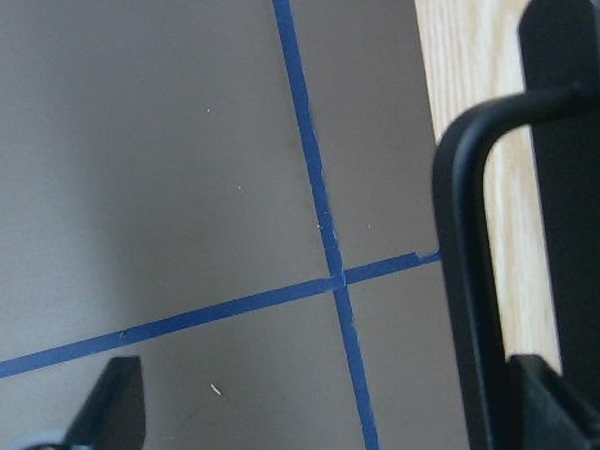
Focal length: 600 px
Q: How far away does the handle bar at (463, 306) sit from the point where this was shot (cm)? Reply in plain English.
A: The handle bar at (463, 306) has a depth from the camera of 13.8 cm.
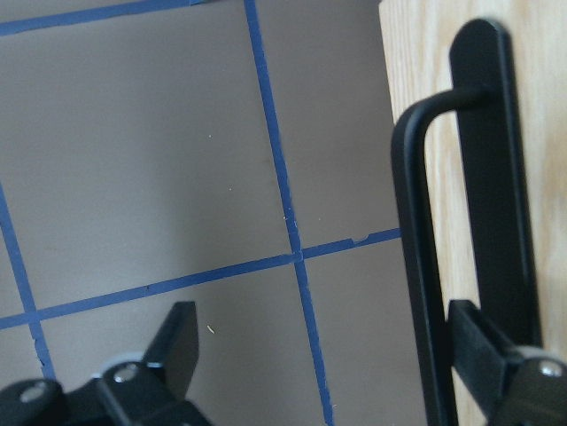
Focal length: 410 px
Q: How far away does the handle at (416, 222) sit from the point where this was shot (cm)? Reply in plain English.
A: The handle at (416, 222) has a depth from the camera of 13.6 cm.
